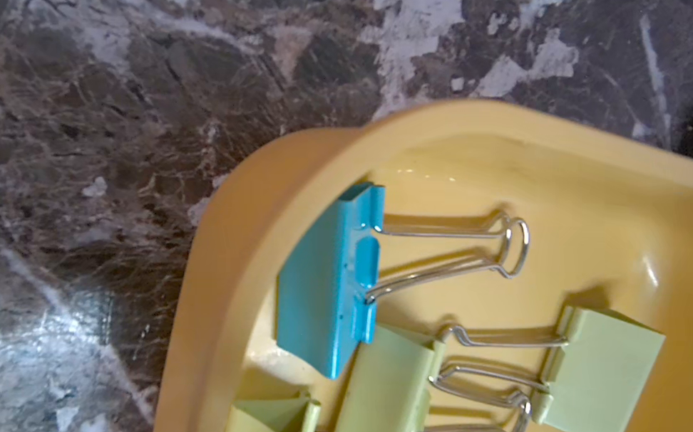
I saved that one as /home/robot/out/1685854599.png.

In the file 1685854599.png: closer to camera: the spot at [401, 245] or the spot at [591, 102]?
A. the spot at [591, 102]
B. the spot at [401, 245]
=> B
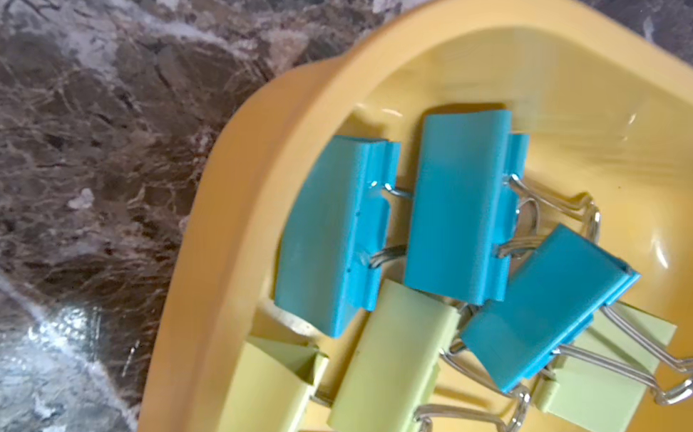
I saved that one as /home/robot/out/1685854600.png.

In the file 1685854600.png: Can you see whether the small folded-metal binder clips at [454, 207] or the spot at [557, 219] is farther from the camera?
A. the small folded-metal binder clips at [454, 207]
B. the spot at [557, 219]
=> B
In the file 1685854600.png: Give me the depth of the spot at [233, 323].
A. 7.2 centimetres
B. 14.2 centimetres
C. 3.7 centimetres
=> A
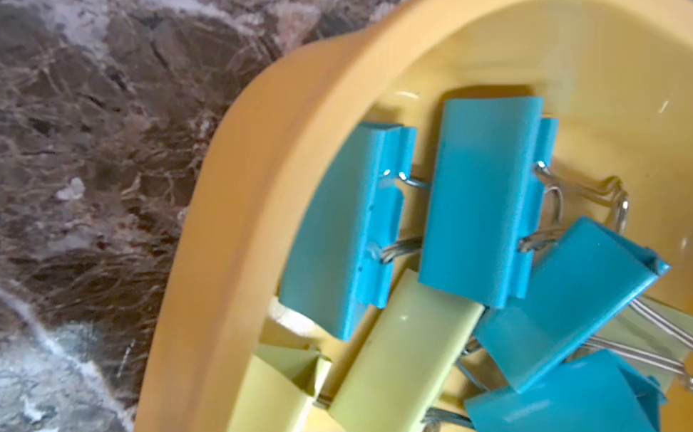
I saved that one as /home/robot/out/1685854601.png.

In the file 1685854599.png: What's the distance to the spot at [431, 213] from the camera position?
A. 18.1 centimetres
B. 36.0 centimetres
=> A
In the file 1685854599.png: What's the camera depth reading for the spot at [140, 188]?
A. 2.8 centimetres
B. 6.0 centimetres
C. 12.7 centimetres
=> C
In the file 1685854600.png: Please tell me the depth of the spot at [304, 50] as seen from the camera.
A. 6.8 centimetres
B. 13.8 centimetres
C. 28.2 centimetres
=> B
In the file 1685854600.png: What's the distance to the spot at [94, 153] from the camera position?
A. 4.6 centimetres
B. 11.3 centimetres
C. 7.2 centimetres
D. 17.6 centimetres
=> B
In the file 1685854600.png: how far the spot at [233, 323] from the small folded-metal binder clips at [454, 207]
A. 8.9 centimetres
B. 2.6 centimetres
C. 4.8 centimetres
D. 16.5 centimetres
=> A
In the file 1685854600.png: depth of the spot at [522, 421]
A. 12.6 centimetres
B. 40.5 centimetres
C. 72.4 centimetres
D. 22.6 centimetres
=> D
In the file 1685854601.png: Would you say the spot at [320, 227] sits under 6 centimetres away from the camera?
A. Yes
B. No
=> B
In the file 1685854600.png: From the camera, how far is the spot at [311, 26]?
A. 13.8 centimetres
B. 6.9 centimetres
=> A
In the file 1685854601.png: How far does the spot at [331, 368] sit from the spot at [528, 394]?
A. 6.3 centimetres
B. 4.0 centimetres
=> A
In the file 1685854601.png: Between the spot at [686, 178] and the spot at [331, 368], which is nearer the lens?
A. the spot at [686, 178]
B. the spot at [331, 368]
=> B
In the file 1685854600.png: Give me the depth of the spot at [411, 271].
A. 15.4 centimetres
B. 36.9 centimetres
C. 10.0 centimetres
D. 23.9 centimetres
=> A
